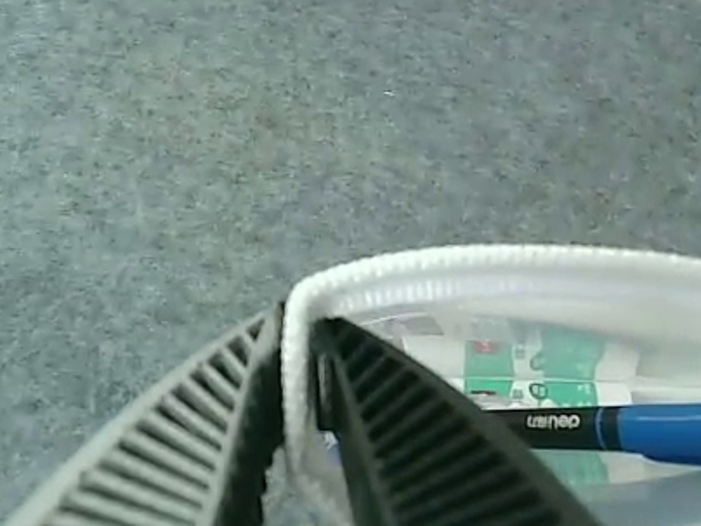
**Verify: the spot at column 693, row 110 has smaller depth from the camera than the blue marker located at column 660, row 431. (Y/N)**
N.

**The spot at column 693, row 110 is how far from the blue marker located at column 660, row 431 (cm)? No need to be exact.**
My estimate is 24 cm.

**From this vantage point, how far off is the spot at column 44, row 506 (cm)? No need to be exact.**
It's 9 cm away.

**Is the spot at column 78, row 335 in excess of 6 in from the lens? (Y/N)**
Y.

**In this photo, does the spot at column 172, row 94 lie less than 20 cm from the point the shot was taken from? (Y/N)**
N.

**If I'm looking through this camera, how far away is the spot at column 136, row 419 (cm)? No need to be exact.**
11 cm.

